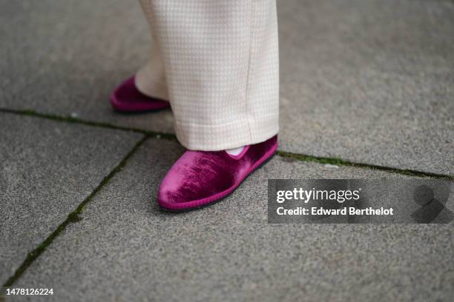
Who is nearer to the camera, the spot at pixel (4,56) or the spot at pixel (452,251)? Answer in a sentence.

The closer one is the spot at pixel (452,251).

Please report the distance between the lens and the fuchsia velvet loafer at (210,175). Tell me briefly.

Maybe 4.1 feet.

The spot at pixel (47,84) is less than 4 feet from camera, true? Write 1 for yes and 0 for no.

0

Give me the range from the camera to the spot at pixel (383,45). Answer in a sentence.

The depth is 5.8 feet.

What is the distance between the fuchsia velvet loafer at (210,175) and the spot at pixel (47,84), measured point to point? Tell me briefly.

Around 2.0 feet, point to point.

How much is the distance from the spot at pixel (4,56) to the spot at pixel (452,251)? Tell me briefly.

Looks like 3.8 feet.

